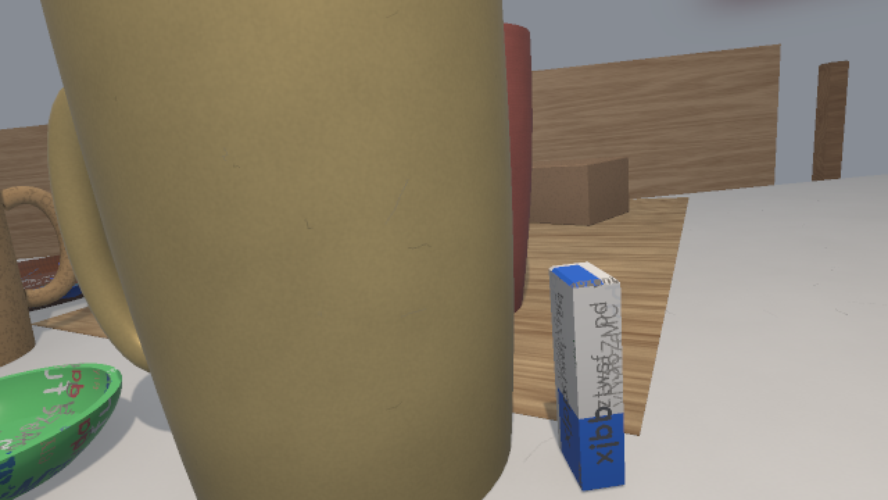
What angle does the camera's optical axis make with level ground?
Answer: 12 deg
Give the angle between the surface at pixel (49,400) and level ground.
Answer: 49 deg
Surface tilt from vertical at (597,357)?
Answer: 0 deg
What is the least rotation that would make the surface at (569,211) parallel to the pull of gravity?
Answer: 0 deg
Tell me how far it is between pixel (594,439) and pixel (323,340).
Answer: 6.6 centimetres
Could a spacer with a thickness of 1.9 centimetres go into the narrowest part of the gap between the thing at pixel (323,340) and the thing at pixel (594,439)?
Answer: no
